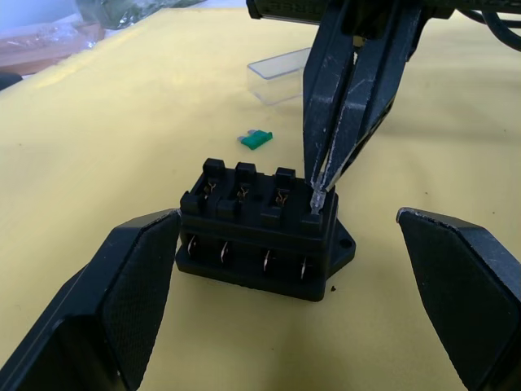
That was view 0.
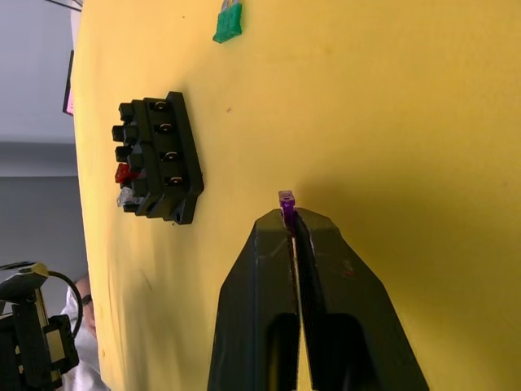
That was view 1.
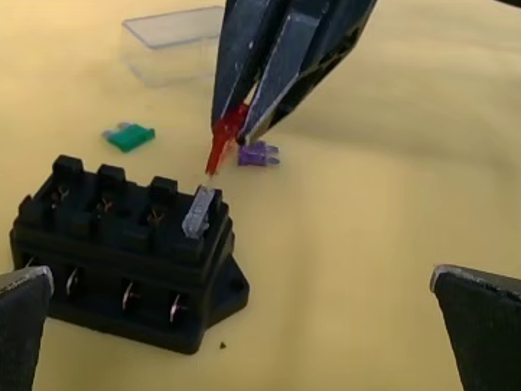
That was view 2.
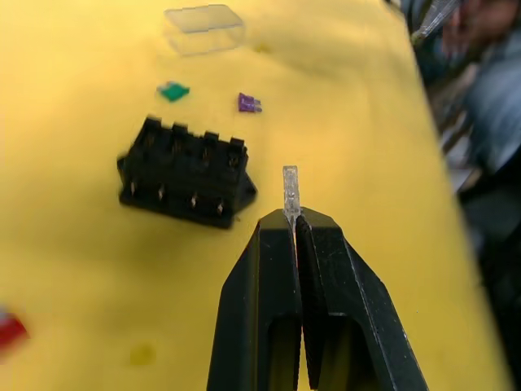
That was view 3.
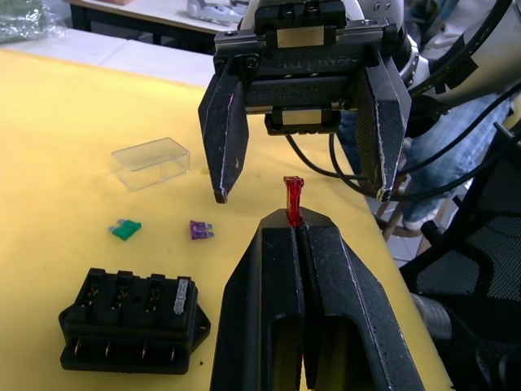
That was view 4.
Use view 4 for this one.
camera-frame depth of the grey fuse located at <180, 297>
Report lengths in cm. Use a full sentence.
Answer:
From where the picture was taken, the grey fuse located at <180, 297> is about 17 centimetres away.
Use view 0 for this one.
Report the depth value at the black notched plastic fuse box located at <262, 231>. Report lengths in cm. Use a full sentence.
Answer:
From the lens, the black notched plastic fuse box located at <262, 231> is about 12 centimetres away.
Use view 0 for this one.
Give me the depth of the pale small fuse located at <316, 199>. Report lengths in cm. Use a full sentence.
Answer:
The estimated depth of the pale small fuse located at <316, 199> from the camera is 12 centimetres.
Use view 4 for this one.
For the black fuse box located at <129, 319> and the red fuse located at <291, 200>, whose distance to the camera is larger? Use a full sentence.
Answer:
Ranking the black fuse box located at <129, 319> and the red fuse located at <291, 200> by depth, the farther comes out as the black fuse box.
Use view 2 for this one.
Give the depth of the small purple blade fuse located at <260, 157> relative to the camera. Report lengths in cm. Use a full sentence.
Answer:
Looking through the camera, the small purple blade fuse located at <260, 157> is about 25 centimetres away.
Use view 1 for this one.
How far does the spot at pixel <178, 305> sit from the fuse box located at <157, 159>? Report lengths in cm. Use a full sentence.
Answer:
The straight-line distance between the fuse box located at <157, 159> and the spot at pixel <178, 305> is 10 centimetres.
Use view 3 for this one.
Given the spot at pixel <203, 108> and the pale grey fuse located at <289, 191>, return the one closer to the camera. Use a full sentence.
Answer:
Comparing how far the spot at pixel <203, 108> and the pale grey fuse located at <289, 191> are from the camera, the nearer is the pale grey fuse located at <289, 191>.
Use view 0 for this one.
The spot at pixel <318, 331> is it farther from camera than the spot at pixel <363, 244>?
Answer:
No
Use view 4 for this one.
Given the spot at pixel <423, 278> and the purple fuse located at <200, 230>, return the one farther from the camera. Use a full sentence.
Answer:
Of the spot at pixel <423, 278> and the purple fuse located at <200, 230>, the more remote from the camera is the spot at pixel <423, 278>.
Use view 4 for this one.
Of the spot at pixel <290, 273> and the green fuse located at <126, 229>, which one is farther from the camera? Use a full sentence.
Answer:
Between the spot at pixel <290, 273> and the green fuse located at <126, 229>, the one that lies farther from the camera is the green fuse located at <126, 229>.
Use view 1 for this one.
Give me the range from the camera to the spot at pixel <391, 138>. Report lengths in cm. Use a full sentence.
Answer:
In camera coordinates, the spot at pixel <391, 138> has a depth of 9 centimetres.
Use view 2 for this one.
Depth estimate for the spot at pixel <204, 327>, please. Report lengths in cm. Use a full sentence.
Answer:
From where the picture was taken, the spot at pixel <204, 327> is about 17 centimetres away.
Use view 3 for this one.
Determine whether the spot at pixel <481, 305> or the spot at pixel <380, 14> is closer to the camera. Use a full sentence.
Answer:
Between the spot at pixel <380, 14> and the spot at pixel <481, 305>, the nearer to the camera turns out to be the spot at pixel <481, 305>.
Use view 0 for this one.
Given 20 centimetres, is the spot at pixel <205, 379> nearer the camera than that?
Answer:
Yes
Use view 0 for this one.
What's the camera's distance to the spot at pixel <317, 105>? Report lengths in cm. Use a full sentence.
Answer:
The spot at pixel <317, 105> appears at a camera distance of 11 centimetres.
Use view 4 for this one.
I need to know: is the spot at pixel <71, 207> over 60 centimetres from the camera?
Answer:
No
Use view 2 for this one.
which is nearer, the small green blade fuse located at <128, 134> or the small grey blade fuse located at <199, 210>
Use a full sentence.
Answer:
Between the small green blade fuse located at <128, 134> and the small grey blade fuse located at <199, 210>, the one closer to the camera is the small grey blade fuse.
